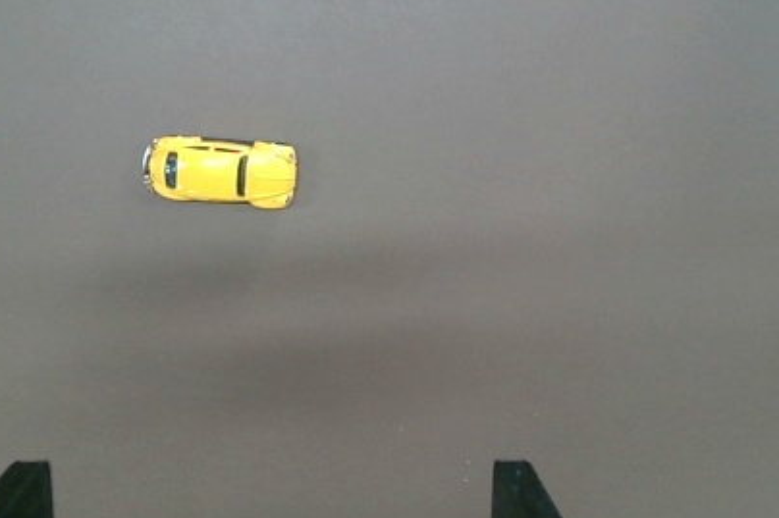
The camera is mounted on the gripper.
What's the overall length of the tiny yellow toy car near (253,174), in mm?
110 mm
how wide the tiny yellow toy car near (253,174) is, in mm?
46 mm
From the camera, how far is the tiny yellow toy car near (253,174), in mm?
527 mm
